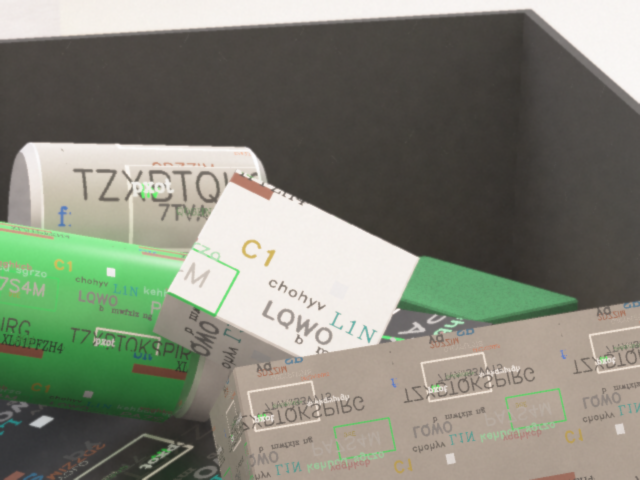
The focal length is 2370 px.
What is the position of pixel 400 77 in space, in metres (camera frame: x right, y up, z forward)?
(0.043, 0.086, 1.259)

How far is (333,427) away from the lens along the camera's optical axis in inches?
31.23

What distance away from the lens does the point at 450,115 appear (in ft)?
4.179

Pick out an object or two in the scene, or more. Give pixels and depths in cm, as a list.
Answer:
- box [280,281]: 94.6 cm

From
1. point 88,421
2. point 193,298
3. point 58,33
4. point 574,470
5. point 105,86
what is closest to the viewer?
point 574,470

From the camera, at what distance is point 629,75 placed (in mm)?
3663

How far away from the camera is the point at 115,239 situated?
3.470 ft

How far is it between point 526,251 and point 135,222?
0.302m

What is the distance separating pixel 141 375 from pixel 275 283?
0.068 meters

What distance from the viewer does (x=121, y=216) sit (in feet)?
3.471

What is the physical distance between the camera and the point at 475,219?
130.1 cm

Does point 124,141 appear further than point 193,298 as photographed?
Yes

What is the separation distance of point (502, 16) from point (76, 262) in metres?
0.381

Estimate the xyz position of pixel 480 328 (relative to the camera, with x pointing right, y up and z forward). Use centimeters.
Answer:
(5.5, -3.0, 81.0)

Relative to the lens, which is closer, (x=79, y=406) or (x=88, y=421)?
(x=79, y=406)

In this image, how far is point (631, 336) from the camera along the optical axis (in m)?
0.818

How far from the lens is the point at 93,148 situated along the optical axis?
1.079 m

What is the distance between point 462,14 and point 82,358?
0.387 meters
